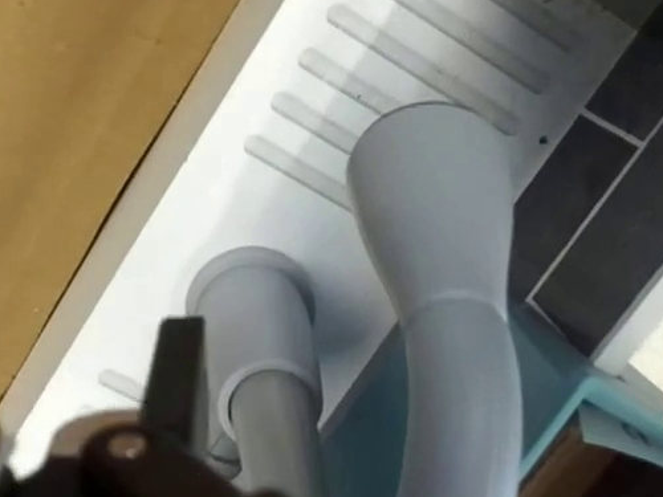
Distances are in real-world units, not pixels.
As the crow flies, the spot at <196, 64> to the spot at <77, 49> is 5.3 centimeters.
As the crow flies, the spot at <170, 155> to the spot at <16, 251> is 11.1 centimeters.
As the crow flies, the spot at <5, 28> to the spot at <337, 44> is 15.8 centimeters.
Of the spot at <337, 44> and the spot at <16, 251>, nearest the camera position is the spot at <337, 44>.
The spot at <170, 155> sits 38.7 centimeters from the camera.
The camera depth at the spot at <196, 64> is 43.8 centimeters.
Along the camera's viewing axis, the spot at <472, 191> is 20.1 centimeters out.
